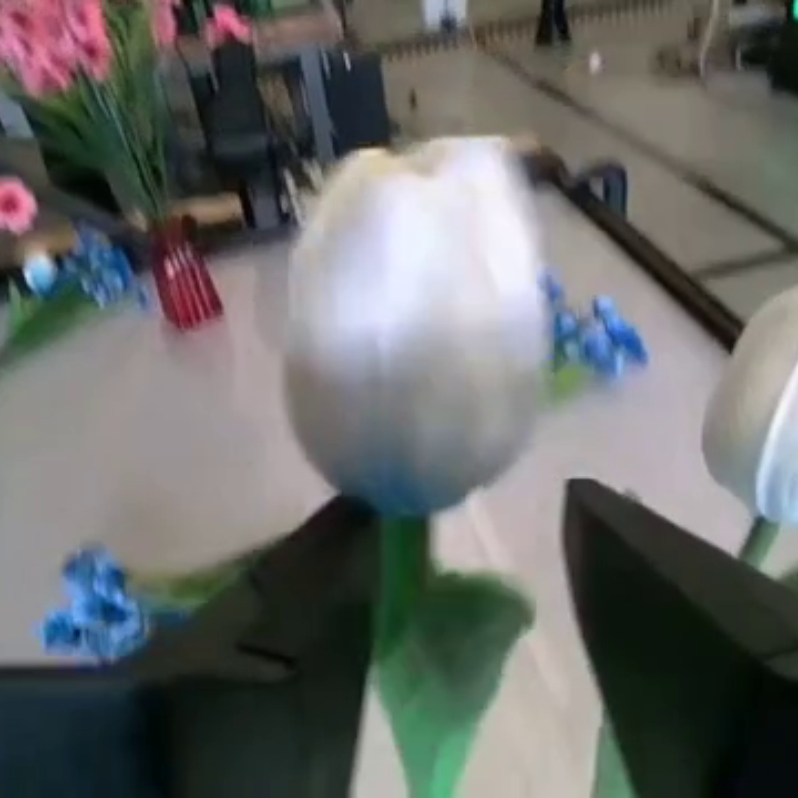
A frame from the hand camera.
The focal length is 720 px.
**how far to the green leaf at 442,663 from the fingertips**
~0.023 m

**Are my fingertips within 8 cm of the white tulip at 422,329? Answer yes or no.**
yes

